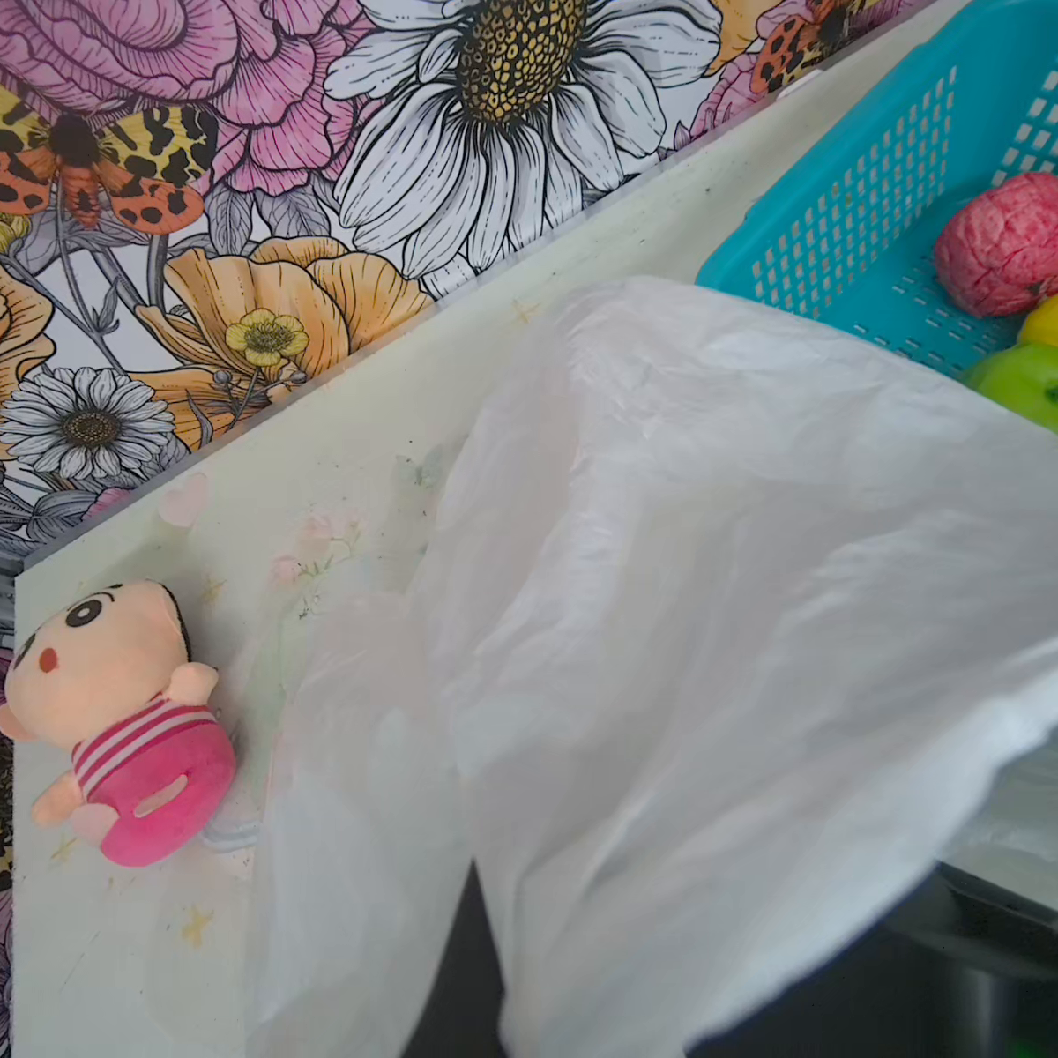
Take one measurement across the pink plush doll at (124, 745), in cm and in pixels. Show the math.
Physical span ≈ 16.5 cm
Opposite edges: (72, 605), (166, 855)
Apparent span = √((166 - 72)² + (855 - 605)²) = 267 px
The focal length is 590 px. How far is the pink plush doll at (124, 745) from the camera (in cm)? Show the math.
Depth = focal length · physical span / apparent span = 590 · 16.5 / 267 = 36.5 cm
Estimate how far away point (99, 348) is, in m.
0.459
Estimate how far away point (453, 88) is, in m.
0.416
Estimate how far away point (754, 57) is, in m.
0.490
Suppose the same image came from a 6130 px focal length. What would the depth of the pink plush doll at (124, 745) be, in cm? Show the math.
Depth = focal length · physical span / apparent span = 6130 · 16.5 / 267 = 378.8 cm
